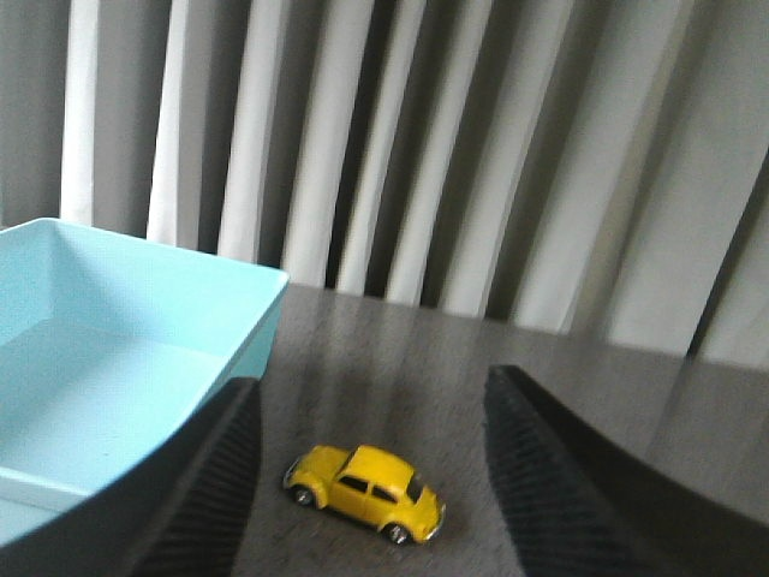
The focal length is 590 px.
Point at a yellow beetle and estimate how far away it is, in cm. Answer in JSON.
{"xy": [367, 483], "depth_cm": 39.8}
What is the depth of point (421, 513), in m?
0.397
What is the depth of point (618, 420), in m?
0.619
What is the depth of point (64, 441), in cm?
41.9
